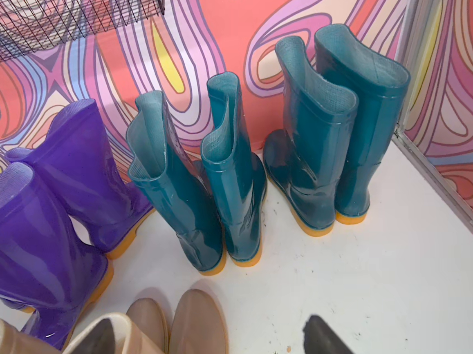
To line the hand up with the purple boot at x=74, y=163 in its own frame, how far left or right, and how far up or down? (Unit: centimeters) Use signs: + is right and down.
-21.4, 8.3
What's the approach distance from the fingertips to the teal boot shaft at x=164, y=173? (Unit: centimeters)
19.3
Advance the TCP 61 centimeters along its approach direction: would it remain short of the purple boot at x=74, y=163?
Nope
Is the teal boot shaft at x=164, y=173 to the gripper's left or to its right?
left
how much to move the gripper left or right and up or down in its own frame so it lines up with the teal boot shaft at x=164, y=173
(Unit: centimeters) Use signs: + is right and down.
-5.2, 3.7
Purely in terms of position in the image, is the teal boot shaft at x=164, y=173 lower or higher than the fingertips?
Higher
